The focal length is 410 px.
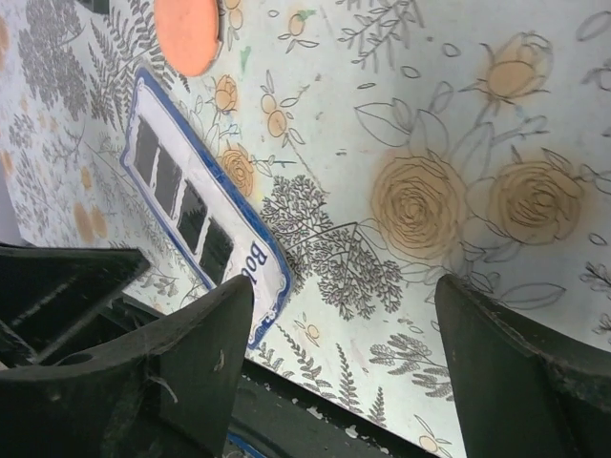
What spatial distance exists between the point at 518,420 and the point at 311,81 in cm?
14.0

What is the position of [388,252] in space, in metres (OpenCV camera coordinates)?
(0.033, 0.009, 0.162)

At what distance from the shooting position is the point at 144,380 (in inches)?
2.91

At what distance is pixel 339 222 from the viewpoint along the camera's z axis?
0.579ft

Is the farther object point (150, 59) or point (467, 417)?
point (150, 59)

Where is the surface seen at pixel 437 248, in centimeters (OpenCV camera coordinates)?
(4.8, 0.7, 14.6)

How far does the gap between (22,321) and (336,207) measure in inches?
7.40

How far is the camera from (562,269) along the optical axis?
0.383 ft

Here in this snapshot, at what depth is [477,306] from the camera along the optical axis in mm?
103

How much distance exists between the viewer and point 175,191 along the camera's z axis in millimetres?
266

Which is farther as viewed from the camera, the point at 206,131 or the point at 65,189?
the point at 65,189

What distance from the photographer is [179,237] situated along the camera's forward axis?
278mm

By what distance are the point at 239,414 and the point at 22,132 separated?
1.276 ft

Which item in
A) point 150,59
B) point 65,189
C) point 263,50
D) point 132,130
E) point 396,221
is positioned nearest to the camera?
point 396,221

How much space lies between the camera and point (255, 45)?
0.613 ft

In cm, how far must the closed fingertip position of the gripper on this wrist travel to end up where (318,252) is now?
4.4

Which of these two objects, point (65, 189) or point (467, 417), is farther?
point (65, 189)

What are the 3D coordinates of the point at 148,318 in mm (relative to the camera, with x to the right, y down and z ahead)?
(-129, 74, 356)

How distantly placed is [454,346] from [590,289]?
4.3cm

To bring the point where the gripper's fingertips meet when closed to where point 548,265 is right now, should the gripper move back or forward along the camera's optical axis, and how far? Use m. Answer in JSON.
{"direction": "back", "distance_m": 0.029}

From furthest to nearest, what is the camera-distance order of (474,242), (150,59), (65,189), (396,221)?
(65,189) → (150,59) → (396,221) → (474,242)

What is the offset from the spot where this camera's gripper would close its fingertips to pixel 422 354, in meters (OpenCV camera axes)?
(0.033, 0.031, 0.014)

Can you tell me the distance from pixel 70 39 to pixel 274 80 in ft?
0.736

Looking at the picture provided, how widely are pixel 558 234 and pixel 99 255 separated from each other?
25.3cm

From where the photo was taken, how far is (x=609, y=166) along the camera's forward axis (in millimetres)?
102

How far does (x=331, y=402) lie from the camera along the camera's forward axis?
0.701 feet

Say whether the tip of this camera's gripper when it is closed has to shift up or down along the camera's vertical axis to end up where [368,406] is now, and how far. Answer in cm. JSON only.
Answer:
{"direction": "down", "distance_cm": 6.5}
